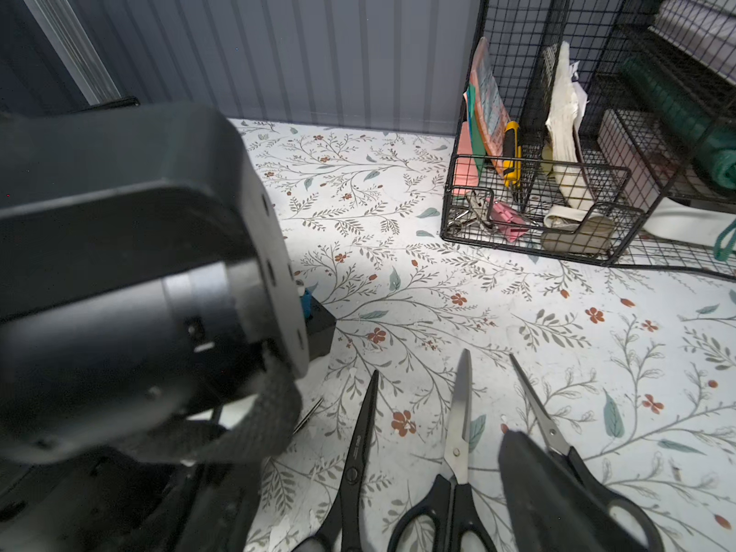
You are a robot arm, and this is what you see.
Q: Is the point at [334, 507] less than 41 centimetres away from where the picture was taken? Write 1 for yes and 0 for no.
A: 1
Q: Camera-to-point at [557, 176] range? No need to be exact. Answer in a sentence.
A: The point at [557, 176] sits about 33 centimetres away.
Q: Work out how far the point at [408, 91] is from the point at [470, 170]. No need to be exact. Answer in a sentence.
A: They're about 25 centimetres apart.
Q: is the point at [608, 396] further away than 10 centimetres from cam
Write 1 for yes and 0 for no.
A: 1
